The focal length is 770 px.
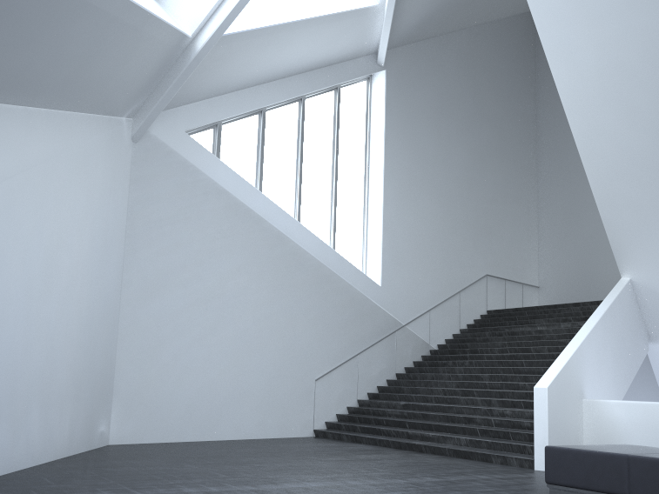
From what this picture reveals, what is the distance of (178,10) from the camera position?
13138 mm

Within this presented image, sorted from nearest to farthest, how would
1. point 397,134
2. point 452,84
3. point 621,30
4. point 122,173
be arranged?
1. point 621,30
2. point 122,173
3. point 397,134
4. point 452,84

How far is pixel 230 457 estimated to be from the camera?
481 inches

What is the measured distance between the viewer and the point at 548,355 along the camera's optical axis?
670 inches

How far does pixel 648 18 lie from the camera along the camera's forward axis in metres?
11.5

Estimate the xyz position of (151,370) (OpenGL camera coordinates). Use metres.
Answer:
(-3.33, -2.30, -14.41)

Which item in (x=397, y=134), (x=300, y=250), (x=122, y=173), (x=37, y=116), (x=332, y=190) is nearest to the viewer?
(x=37, y=116)

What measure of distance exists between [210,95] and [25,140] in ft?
21.7

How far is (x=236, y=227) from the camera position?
16.3 metres

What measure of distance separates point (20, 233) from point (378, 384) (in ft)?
38.1

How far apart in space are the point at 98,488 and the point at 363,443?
324 inches

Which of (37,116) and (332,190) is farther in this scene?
(332,190)

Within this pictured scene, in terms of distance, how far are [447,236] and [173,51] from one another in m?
11.3

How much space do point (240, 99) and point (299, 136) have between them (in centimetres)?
243

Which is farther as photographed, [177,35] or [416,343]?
[416,343]

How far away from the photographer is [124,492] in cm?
810

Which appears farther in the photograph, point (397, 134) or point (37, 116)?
point (397, 134)

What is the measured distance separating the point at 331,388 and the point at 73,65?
10.3m

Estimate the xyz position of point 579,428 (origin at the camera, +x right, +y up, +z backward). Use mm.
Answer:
(4261, -3096, -13115)

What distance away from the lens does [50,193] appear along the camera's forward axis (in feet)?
34.2

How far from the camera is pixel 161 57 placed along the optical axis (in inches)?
506

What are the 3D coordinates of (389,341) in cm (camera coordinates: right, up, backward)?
(155, -243, -1982)

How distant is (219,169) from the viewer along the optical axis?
52.9 feet
